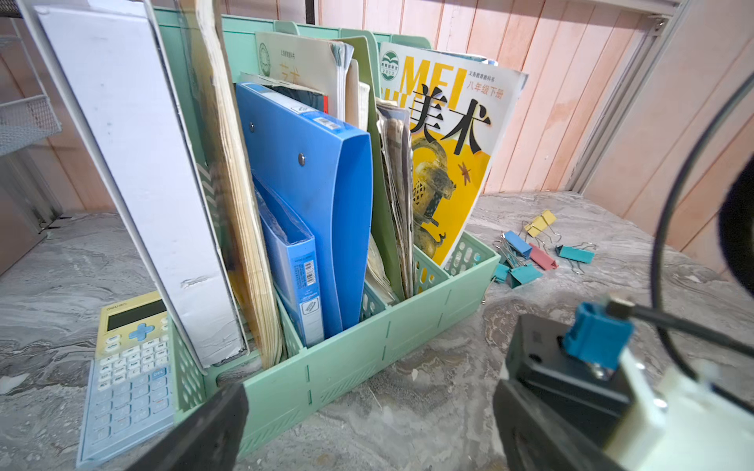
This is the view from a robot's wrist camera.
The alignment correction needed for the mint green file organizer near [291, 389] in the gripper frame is 2 inches to the left and 4 inches down.
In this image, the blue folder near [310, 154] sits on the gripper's left.
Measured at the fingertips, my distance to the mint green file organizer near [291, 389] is 5 inches.
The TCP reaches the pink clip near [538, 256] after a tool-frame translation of 11 inches to the right, 5 inches down and 13 inches forward.
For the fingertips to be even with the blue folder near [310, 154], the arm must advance 4 inches.
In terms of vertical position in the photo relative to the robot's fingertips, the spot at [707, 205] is further up.
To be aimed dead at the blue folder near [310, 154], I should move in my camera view up.
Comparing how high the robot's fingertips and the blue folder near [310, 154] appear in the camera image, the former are lower.
